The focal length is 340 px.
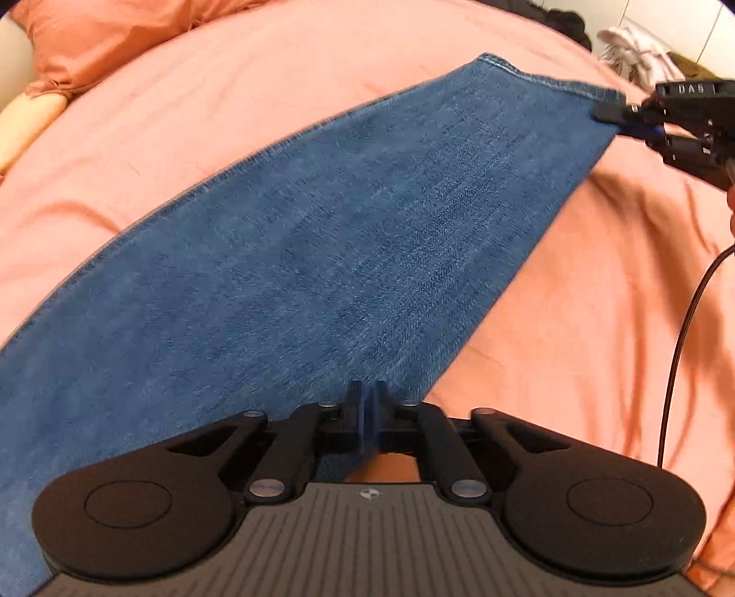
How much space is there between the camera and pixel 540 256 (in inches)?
6.75

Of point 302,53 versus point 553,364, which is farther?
point 302,53

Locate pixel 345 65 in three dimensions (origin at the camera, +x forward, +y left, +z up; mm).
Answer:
(273, 22, 233)

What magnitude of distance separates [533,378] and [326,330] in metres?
0.099

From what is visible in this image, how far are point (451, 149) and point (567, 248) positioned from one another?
0.094m

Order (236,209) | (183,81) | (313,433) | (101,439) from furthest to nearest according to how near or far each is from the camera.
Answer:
(183,81) > (236,209) > (101,439) > (313,433)

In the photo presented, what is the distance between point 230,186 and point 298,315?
3.81 inches

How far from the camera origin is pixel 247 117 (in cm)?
23.9

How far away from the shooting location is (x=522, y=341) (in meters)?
0.151

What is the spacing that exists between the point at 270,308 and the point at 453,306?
8.5cm

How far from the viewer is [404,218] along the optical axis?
17.2cm

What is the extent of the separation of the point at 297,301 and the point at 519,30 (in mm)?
520

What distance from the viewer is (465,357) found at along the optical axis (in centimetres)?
14.9

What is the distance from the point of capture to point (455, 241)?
0.166 metres

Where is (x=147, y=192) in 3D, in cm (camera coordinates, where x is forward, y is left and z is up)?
(20.9, 16.8, 8.4)

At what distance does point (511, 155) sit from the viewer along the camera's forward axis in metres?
0.191

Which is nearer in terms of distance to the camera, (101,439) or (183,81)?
(101,439)

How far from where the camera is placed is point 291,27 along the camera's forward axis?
0.340 metres

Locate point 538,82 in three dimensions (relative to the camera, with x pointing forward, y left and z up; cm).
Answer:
(22.0, -14.7, 19.1)

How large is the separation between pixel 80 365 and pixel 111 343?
0.094ft

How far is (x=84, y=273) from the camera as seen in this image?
15.8cm

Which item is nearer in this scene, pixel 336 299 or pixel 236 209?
pixel 336 299

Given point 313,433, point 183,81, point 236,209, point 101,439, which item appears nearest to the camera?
point 313,433
